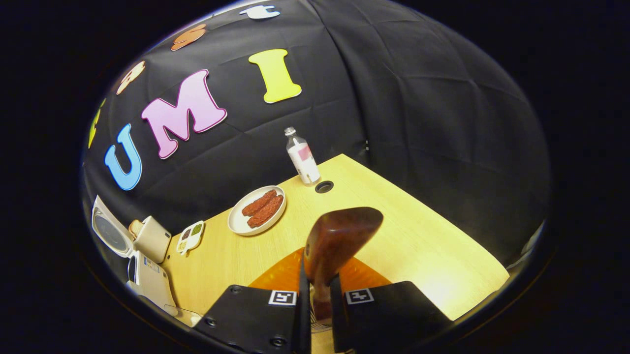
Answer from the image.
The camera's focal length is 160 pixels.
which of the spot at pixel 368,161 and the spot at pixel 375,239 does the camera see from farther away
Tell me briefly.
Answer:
It's the spot at pixel 368,161.
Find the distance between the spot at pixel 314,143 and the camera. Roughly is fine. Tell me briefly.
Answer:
The spot at pixel 314,143 sits about 708 mm away.
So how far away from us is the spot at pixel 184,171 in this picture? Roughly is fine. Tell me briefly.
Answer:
Around 492 mm.
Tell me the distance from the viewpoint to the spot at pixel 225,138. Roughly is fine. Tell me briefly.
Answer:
The spot at pixel 225,138 sits about 531 mm away.
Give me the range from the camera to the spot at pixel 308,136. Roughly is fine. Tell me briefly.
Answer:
682 mm.
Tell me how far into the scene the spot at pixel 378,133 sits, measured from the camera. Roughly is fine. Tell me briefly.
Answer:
Estimated at 729 mm.
